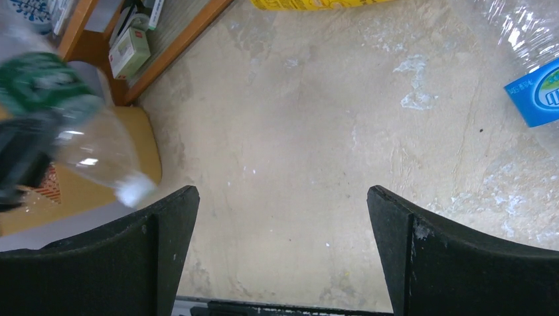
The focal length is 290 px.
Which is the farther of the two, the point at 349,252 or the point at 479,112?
the point at 349,252

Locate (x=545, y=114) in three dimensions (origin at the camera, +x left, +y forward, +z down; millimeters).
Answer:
(-191, 199, -31)

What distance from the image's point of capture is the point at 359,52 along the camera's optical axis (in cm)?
33.5

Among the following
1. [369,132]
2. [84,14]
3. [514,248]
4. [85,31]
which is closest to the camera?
[514,248]

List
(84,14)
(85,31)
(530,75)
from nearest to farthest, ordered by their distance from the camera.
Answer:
(530,75) → (84,14) → (85,31)

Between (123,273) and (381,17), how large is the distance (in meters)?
0.337

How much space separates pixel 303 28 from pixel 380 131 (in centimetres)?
17.0

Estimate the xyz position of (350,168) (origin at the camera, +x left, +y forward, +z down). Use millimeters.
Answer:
(-91, 366, 14)

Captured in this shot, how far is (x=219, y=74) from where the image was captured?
492 millimetres

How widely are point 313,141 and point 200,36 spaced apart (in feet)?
0.945

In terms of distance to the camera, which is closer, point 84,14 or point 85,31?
point 84,14

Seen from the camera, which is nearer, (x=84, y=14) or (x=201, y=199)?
(x=84, y=14)

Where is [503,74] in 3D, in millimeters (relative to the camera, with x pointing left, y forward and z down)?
(-204, 254, -76)

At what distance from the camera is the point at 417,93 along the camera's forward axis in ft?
0.993

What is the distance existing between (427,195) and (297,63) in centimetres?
23.4

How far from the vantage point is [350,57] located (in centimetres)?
34.2

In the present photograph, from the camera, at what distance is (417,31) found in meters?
0.293

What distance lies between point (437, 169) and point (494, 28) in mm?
141

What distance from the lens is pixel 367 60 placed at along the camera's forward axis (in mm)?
331

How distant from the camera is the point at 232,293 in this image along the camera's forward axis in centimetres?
57.1

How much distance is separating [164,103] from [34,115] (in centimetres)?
37.2

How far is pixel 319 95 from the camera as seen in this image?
0.378 meters

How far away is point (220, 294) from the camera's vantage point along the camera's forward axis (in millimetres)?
598
